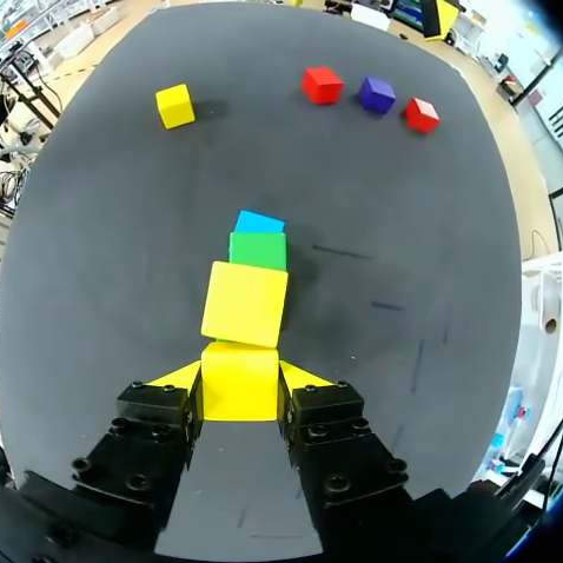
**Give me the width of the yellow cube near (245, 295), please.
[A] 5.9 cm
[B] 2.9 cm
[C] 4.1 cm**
B

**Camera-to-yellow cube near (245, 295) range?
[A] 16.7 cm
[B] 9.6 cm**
B

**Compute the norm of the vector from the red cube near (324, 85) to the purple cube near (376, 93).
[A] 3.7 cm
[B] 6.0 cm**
B

